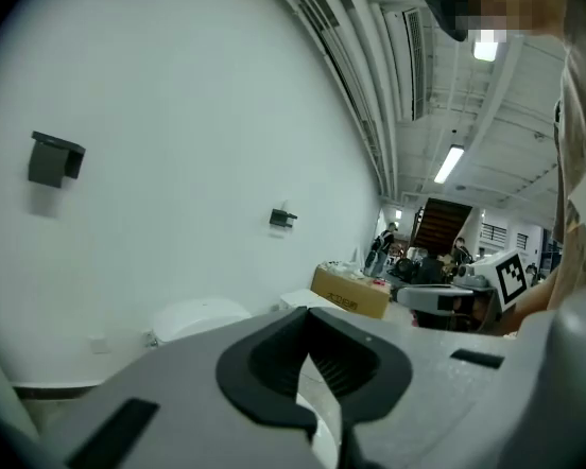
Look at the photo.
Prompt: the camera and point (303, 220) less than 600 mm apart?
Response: No.

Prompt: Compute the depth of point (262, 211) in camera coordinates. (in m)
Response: 0.985 m.

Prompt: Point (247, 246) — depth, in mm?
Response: 960 mm.

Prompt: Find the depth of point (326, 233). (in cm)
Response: 178.4 cm.

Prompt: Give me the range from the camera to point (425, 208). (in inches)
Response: 145.7 in.

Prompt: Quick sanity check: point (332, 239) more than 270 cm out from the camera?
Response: No.

